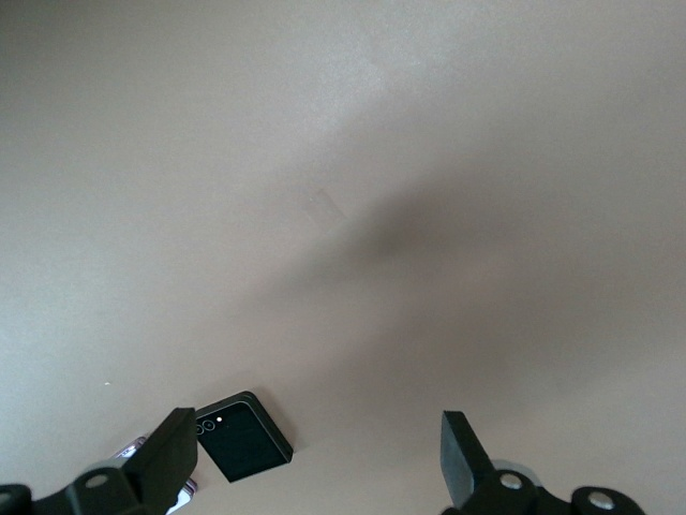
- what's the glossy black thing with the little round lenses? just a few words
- a small black phone
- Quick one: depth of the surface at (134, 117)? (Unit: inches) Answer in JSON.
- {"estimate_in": 12.3}
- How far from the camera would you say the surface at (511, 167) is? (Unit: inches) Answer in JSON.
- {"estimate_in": 11.9}
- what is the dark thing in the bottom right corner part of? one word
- gripper
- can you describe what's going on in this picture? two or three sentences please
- a robot gripper's two dark jaws poke in along the bottom edge, over a plain, pale greyish-beige surface. a small black phone-like object with rounded lenses sits by the left jaw, and something shiny and partly hidden is behind that jaw. a soft dark shadow falls across the middle and right, and most of the surface is empty.
